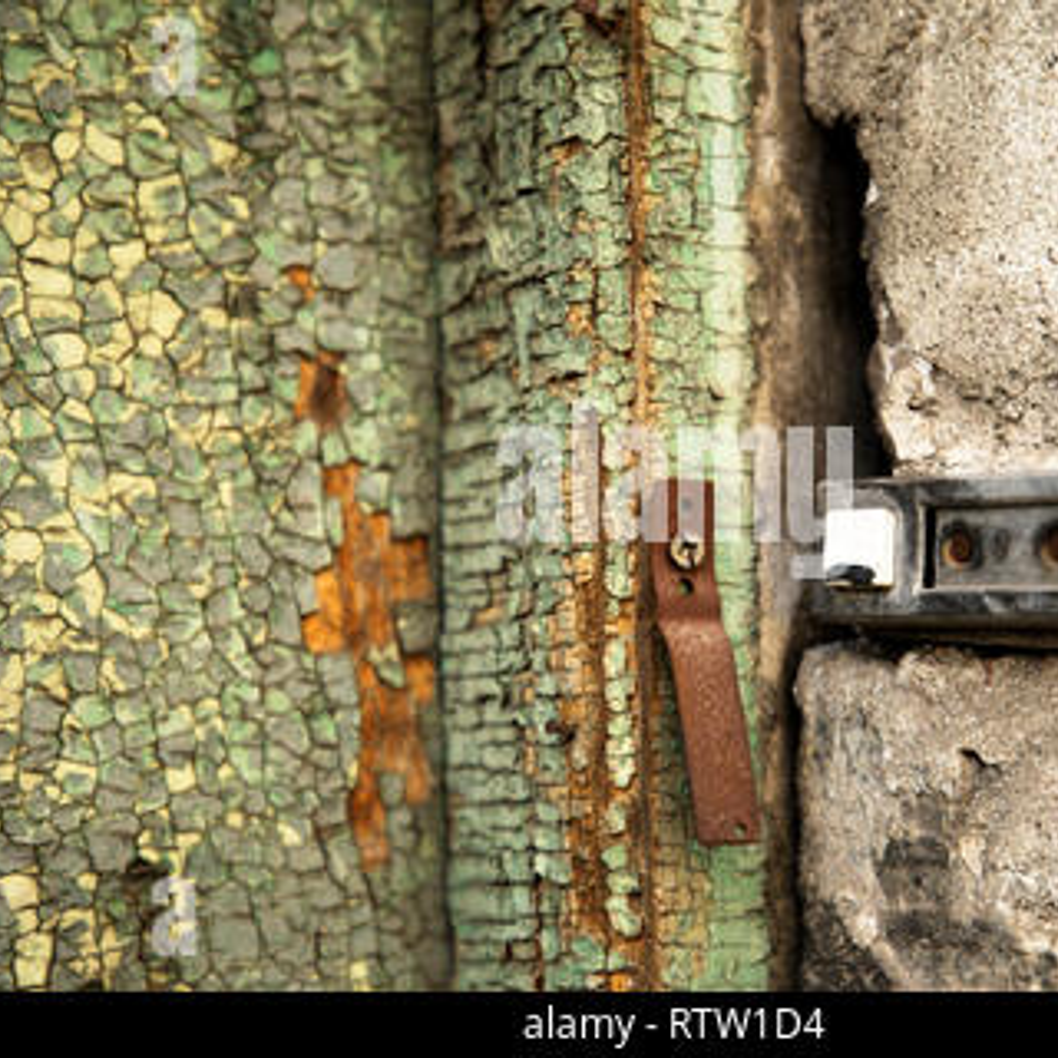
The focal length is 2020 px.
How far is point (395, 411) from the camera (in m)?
0.500
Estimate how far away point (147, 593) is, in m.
0.469
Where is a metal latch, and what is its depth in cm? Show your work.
Position in the image: (702, 662)
Opposite edges: (672, 481), (729, 844)
Apparent size = √((729 - 672)² + (844 - 481)²) = 367 px
Actual size ≈ 8.3 cm
Distance = focal length × actual size / apparent size = 2020 × 8.3 / 367 = 45.7 cm
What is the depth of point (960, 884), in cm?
44.2
